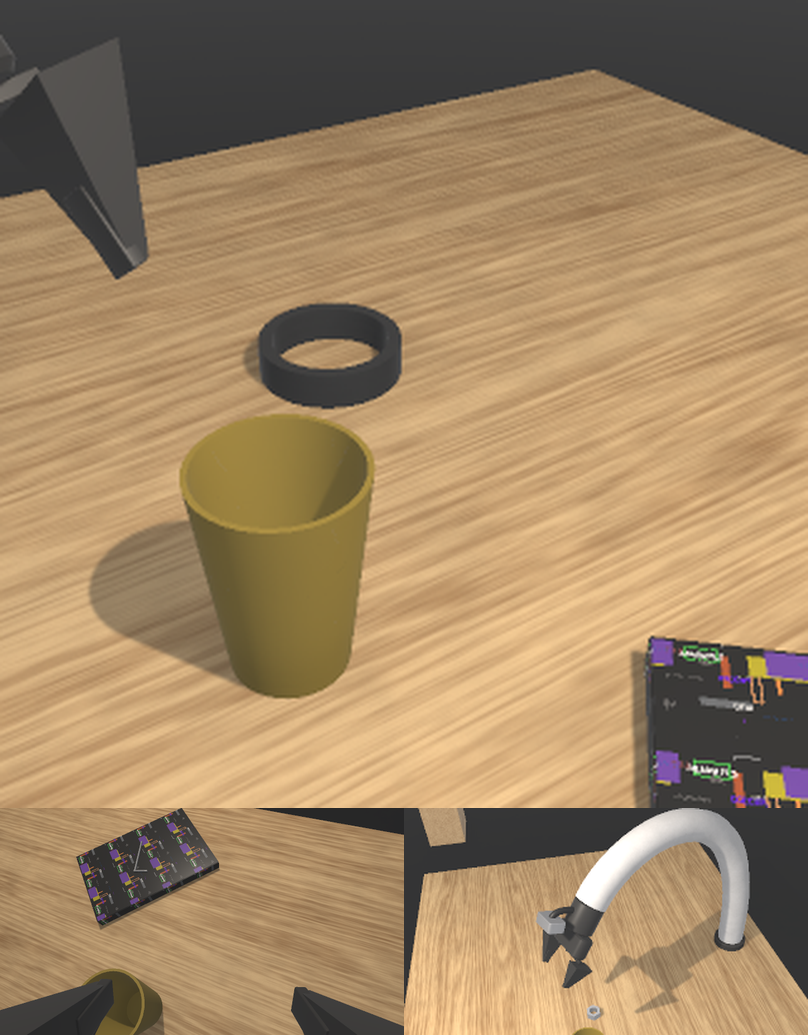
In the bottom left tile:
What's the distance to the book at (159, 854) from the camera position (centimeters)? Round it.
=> about 42 cm
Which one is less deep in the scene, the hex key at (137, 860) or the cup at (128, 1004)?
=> the cup
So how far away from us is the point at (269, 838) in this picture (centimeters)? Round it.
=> about 42 cm
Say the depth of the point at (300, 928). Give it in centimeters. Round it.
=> about 35 cm
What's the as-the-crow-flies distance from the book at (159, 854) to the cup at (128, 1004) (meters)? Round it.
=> about 0.27 m
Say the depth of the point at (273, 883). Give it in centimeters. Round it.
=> about 38 cm
